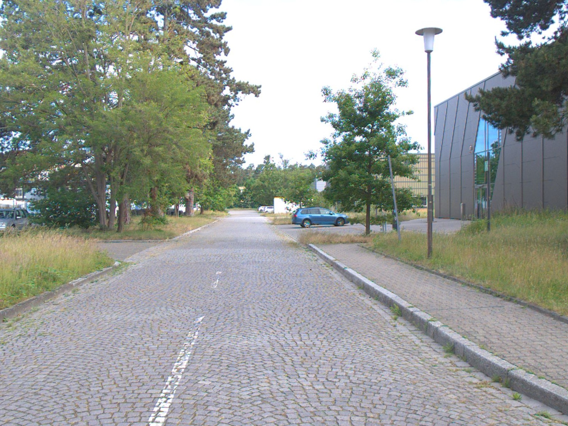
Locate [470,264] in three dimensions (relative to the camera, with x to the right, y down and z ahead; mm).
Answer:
(3956, 1033, 12882)

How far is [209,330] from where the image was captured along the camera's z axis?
24.9 feet

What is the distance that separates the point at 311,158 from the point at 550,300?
60.7 feet

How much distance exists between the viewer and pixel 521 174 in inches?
1521

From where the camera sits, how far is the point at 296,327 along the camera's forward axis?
781 cm

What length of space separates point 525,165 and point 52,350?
119 ft

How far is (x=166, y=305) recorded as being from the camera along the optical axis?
9577mm

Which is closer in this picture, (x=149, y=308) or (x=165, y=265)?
(x=149, y=308)

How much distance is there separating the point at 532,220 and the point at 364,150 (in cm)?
884

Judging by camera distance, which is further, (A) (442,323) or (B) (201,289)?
(B) (201,289)

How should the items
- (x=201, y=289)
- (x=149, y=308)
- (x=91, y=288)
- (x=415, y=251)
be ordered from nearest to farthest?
1. (x=149, y=308)
2. (x=201, y=289)
3. (x=91, y=288)
4. (x=415, y=251)

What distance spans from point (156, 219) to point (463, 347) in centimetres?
3511

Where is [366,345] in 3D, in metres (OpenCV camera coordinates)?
(0.95, 1.46, 7.03)

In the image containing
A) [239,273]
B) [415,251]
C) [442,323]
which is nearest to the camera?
[442,323]

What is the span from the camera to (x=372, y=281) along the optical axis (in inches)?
481

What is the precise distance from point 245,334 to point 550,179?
32189 mm

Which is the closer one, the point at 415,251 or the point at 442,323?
the point at 442,323

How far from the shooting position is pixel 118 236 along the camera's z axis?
93.4ft

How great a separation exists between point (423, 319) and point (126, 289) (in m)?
6.18

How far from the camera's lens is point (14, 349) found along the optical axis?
6882 mm

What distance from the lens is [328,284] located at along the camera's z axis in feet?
41.6

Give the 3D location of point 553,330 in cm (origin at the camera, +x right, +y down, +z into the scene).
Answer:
(317, 132, 718)

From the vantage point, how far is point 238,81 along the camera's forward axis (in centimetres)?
4196
